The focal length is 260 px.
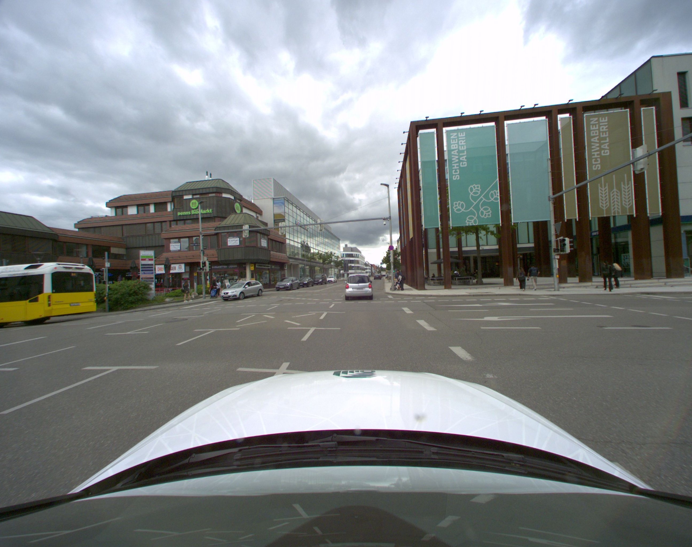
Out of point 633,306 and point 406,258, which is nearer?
point 633,306

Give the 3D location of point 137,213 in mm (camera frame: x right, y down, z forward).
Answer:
(-33410, -9036, 40502)

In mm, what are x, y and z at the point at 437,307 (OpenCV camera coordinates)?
(3623, 1461, 10823)

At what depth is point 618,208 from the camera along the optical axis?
18131 mm

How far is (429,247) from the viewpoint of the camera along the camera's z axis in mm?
36372

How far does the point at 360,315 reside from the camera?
930cm

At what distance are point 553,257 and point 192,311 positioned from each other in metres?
21.3

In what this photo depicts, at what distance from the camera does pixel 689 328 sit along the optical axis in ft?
20.5

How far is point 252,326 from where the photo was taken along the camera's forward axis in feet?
26.2

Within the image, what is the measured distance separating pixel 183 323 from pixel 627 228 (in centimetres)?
3334

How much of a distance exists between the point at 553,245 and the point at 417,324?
13860 mm

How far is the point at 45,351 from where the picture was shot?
640 cm

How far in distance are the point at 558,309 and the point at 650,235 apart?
20.0 metres

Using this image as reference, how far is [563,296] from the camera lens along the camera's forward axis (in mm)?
13392

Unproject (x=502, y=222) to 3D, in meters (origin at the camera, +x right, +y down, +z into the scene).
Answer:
(11.28, -3.61, 19.26)

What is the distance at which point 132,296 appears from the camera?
19209mm

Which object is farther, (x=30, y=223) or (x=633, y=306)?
(x=30, y=223)

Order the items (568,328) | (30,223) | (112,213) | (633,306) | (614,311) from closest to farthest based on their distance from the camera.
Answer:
(568,328)
(614,311)
(633,306)
(30,223)
(112,213)

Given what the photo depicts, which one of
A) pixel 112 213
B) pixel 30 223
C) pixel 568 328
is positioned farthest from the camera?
pixel 112 213

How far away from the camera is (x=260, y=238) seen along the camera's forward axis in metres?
31.4

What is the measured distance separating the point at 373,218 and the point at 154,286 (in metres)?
18.2

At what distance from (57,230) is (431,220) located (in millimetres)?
42766
